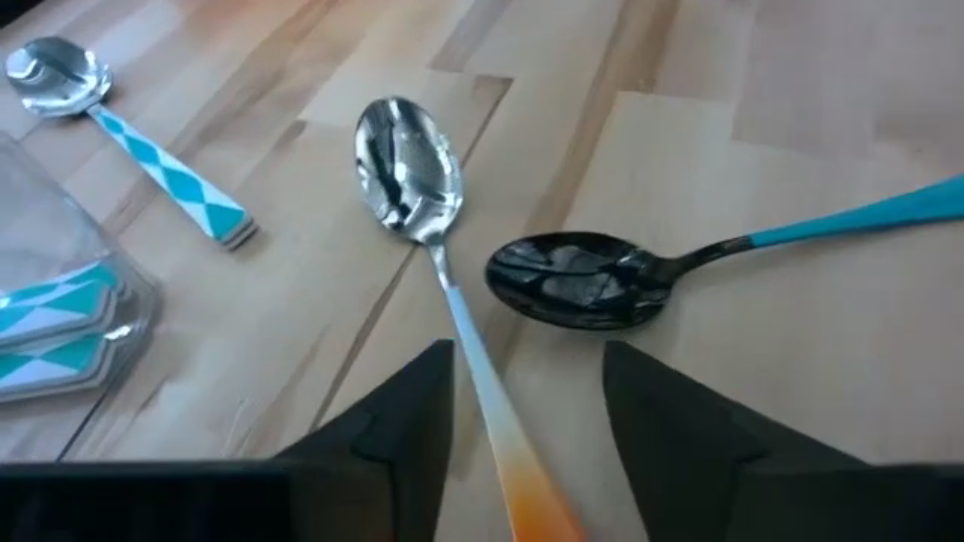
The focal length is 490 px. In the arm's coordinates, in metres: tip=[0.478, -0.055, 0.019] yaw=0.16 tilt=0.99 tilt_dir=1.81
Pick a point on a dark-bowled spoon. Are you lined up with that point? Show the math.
Dark-bowled spoon: pixel (577, 279)
Where the gripper would land if lowered vertically: (535, 401)
Gap right in the image ≈ 0.013 m
Gap up in the image ≈ 0.026 m
Image right, in the arm's axes = (cos(yaw), sin(yaw)) = (cos(0.16), sin(0.16)) = (0.987, 0.159)
Image up, in the arm's axes = (-sin(yaw), cos(yaw)) = (-0.159, 0.987)
Move = gap right × image right + gap up × image up = 0.013 × (0.987, 0.159) + 0.026 × (-0.159, 0.987) = (0.009, 0.028) m
New position = tip + move = (0.478, -0.055) + (0.009, 0.028) = (0.487, -0.027) m
Length of the move = √(0.009² + 0.028²) = 0.029 m
Lined up (within 0.02 m)? 0.029 ≥ 0.02, so no
